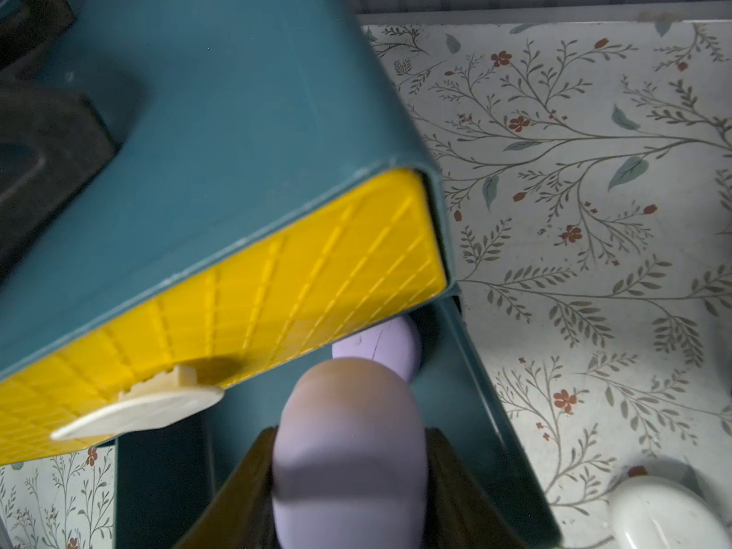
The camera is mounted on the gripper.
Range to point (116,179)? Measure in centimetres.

~6.8 cm

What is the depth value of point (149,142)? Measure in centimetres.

~6.8 cm

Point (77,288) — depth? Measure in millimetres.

~61 mm

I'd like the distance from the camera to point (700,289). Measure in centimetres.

~20.6 cm

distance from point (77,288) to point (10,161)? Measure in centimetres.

~3.2 cm

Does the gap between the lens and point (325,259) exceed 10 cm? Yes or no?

no

